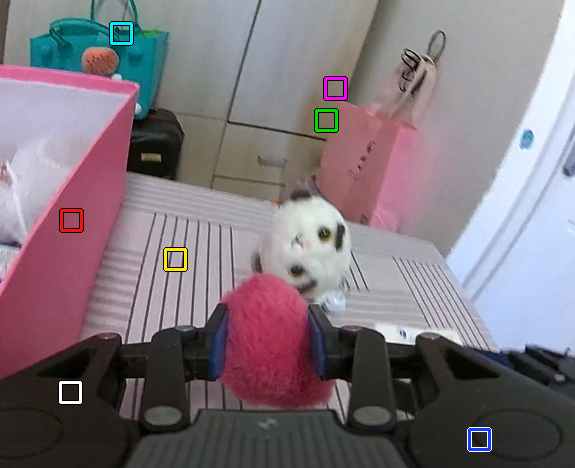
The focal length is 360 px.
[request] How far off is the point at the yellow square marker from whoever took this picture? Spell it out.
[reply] twenty-seven centimetres
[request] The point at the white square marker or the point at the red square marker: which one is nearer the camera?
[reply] the point at the white square marker
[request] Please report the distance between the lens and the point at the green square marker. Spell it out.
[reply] one hundred eleven centimetres
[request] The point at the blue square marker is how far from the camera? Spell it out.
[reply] five centimetres
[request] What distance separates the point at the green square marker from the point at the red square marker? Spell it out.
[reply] one hundred six centimetres
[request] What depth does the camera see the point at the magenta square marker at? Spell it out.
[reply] one hundred five centimetres
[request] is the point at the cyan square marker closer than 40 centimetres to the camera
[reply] no
